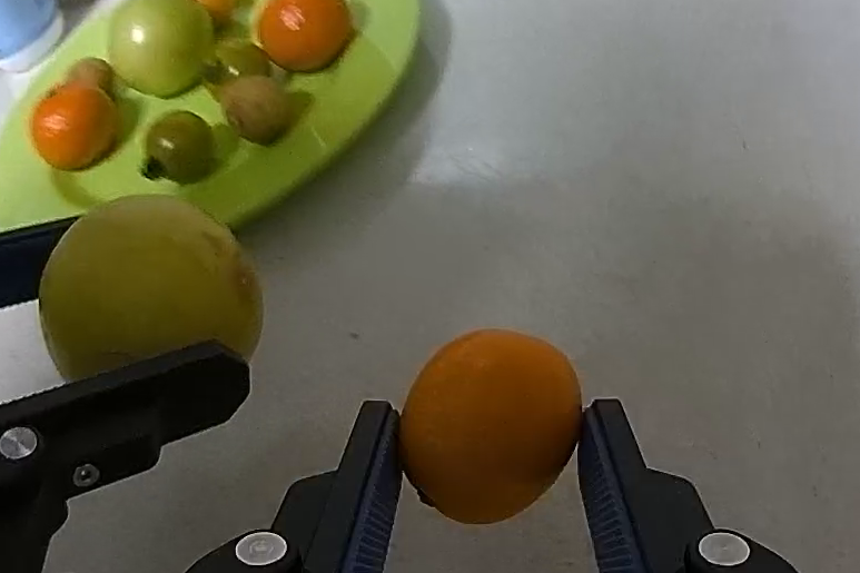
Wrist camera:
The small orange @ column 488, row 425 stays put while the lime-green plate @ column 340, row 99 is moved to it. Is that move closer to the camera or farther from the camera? Closer.
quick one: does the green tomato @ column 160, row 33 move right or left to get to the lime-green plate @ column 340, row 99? Right.
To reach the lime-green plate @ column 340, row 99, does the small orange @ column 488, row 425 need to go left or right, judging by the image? Left.
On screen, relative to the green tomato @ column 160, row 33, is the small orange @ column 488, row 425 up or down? Down.
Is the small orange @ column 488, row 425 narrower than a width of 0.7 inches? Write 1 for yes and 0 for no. 0
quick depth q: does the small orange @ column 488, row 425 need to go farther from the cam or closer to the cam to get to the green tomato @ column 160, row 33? Farther.
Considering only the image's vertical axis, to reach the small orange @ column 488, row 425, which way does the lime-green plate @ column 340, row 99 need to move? Down.
